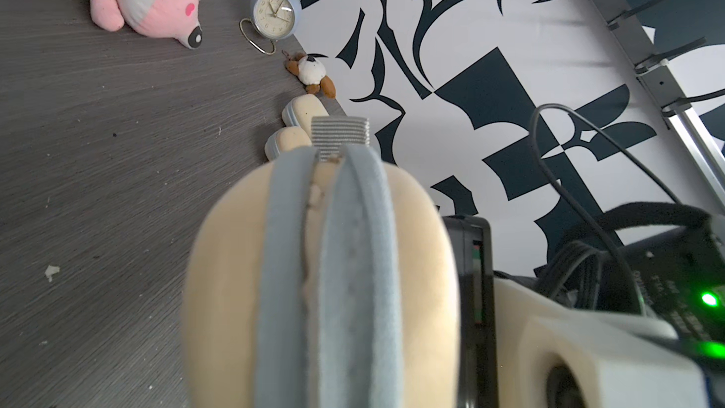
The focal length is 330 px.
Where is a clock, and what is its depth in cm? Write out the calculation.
Location: (274, 6)
Endpoints: (250, 6), (294, 28)
Apparent span = √((294 - 250)² + (28 - 6)²) = 49 px
Physical span ≈ 8.0 cm
Depth = focal length × physical span / apparent span = 330 × 8.0 / 49 = 53.9 cm
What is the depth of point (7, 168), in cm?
26.7
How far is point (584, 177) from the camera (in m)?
0.613
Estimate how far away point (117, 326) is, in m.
0.271
